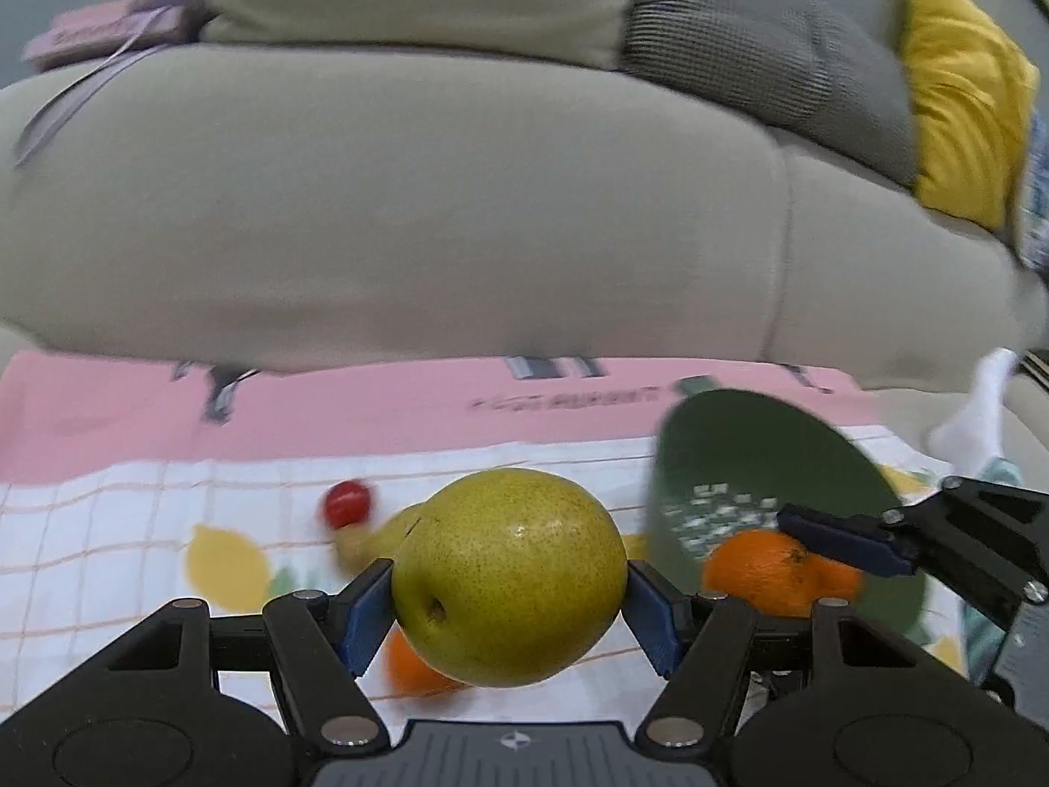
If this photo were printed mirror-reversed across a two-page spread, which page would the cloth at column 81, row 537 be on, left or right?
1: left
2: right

2

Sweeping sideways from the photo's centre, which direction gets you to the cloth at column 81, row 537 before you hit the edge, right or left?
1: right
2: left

2

